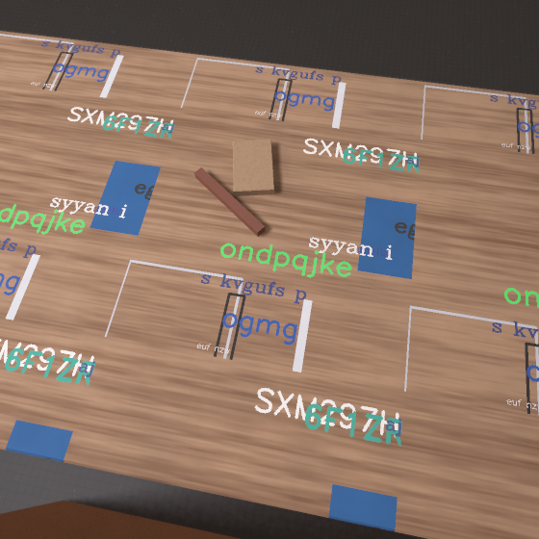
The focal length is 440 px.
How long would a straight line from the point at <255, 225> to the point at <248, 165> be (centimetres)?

8.0 centimeters

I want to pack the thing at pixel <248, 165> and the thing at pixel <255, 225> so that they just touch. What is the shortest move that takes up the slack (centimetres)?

0.5 centimeters

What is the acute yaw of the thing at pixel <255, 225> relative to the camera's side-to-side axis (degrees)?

47°

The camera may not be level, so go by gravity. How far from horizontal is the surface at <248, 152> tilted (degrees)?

0°

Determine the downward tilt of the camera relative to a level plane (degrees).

67°

